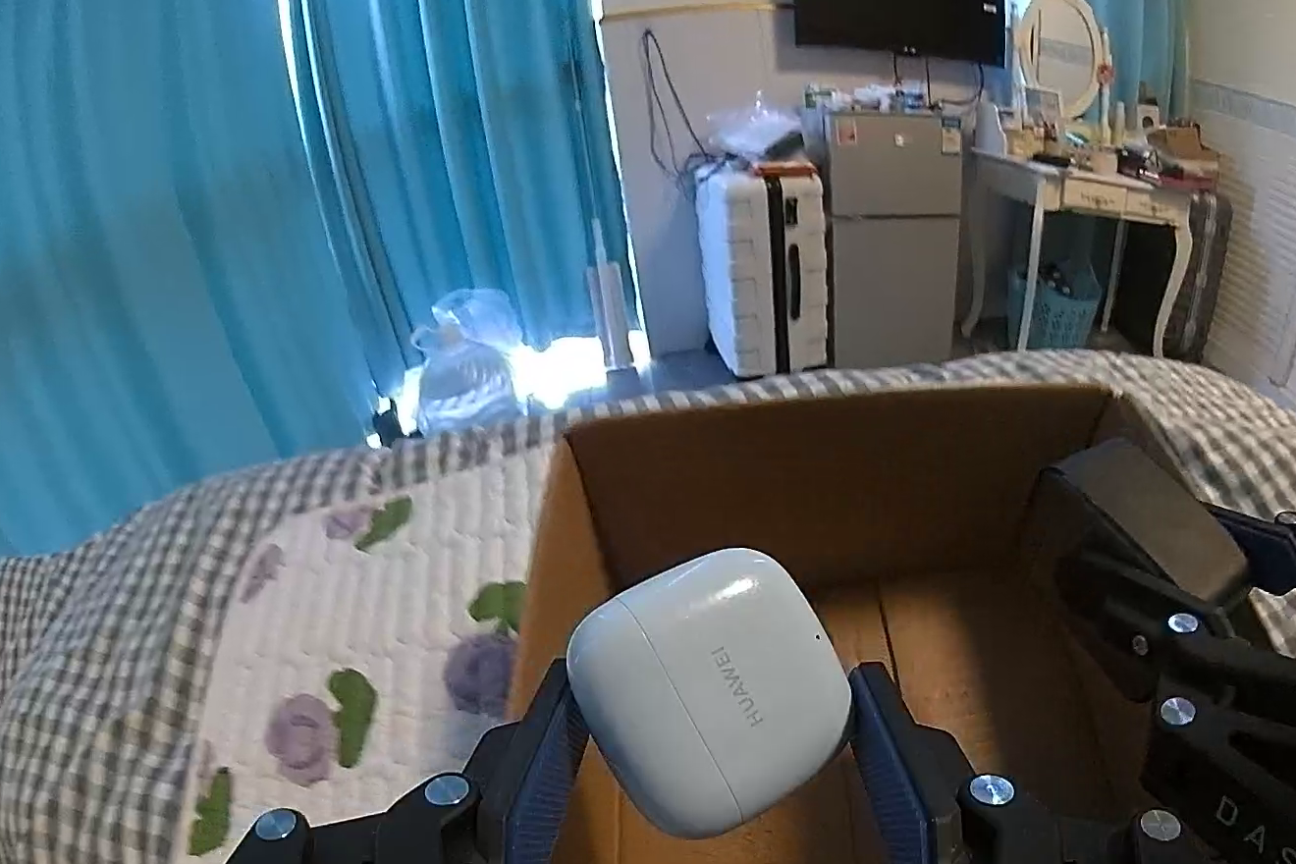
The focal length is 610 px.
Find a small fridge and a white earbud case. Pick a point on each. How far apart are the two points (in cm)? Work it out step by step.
Small fridge: at (892, 233), depth: about 148.4 cm
White earbud case: at (711, 684), depth: about 9.8 cm
Gap in the image plane: about 95.8 cm
Depth gap = 148.4 - 9.8 = 138.6 cm
Distance = sqrt(gap in the image plane^2 + depth gap^2) = sqrt(95.8^2 + 138.6^2) = 168.5 cm
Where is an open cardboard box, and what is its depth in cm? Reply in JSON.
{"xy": [838, 478], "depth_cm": 22.8}
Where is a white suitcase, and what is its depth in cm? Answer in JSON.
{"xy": [760, 272], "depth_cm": 149.5}
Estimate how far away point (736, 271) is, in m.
1.485
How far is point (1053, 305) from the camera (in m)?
1.609
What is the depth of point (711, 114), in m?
1.535
